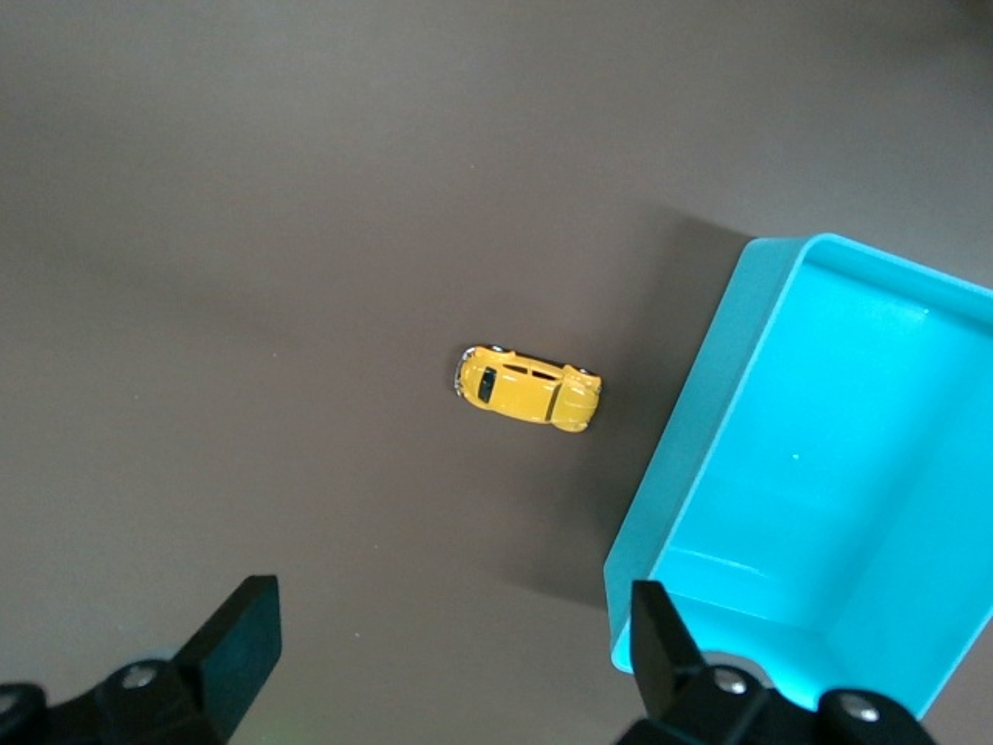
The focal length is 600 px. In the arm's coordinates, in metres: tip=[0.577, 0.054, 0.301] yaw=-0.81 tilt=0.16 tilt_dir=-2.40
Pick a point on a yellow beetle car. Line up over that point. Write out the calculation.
Yellow beetle car: pixel (501, 381)
Where the gripper would land: (482, 348)
Gap right in the image ≈ 0.014 m
Gap up in the image ≈ -0.020 m
Image right, in the arm's axes = (cos(yaw), sin(yaw)) = (cos(-0.81), sin(-0.81)) = (0.689, -0.724)
Image up, in the arm's axes = (-sin(yaw), cos(yaw)) = (0.724, 0.689)
Move = gap right × image right + gap up × image up = 0.014 × (0.689, -0.724) + (-0.020) × (0.724, 0.689) = (-0.005, -0.024) m
Target = tip + move = (0.577, 0.054) + (-0.005, -0.024) = (0.572, 0.030) m
Distance to move = √((-0.005)² + (-0.024)²) = 0.025 m
Already lined up (within 0.02 m)? 0.025 ≥ 0.02, so no
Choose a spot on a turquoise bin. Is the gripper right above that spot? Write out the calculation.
Turquoise bin: pixel (812, 511)
Where the gripper would land: (482, 348)
Gap right in the image ≈ 0.271 m
Gap up in the image ≈ -0.143 m
Image right, in the arm's axes = (cos(yaw), sin(yaw)) = (cos(-0.81), sin(-0.81)) = (0.689, -0.724)
Image up, in the arm's axes = (-sin(yaw), cos(yaw)) = (0.724, 0.689)
Move = gap right × image right + gap up × image up = 0.271 × (0.689, -0.724) + (-0.143) × (0.724, 0.689) = (0.083, -0.295) m
Target = tip + move = (0.577, 0.054) + (0.083, -0.295) = (0.660, -0.241) m
Distance to move = √(0.083² + (-0.295)²) = 0.306 m
Lined up (within 0.02 m)? 0.306 ≥ 0.02, so no
